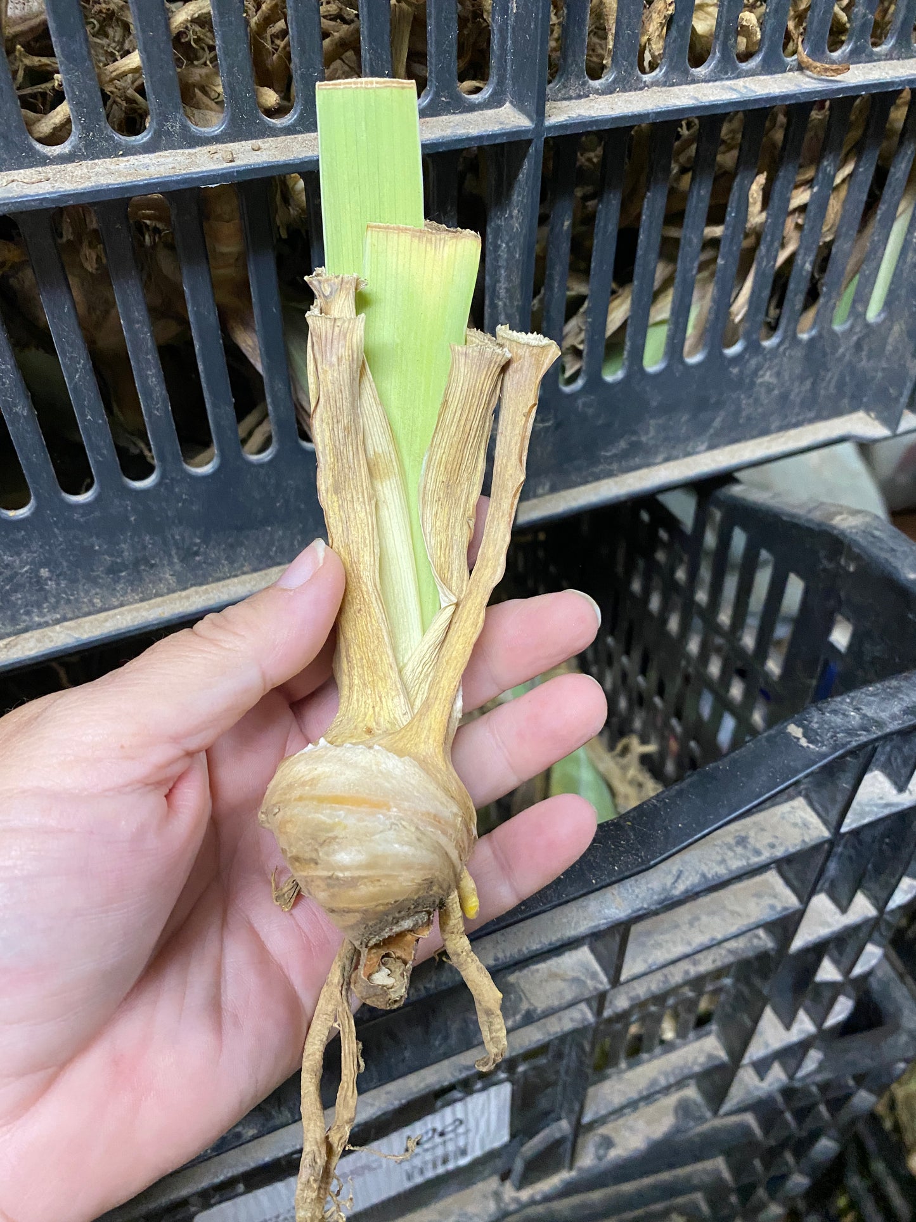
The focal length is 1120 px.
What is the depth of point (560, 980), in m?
0.280
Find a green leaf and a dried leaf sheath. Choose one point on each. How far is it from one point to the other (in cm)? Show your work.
Green leaf: at (414, 346), depth ≈ 25.9 cm
Dried leaf sheath: at (486, 566), depth ≈ 27.4 cm
Difference in the image plane ≈ 5.3 cm
Depth difference = 27.4 - 25.9 = 1.5 cm
Distance = sqrt(difference in the image plane^2 + depth difference^2) = sqrt(5.3^2 + 1.5^2) = 5.5 cm
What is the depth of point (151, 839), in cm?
24.8
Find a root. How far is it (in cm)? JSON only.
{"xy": [474, 983], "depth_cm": 24.0}
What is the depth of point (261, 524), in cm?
30.7
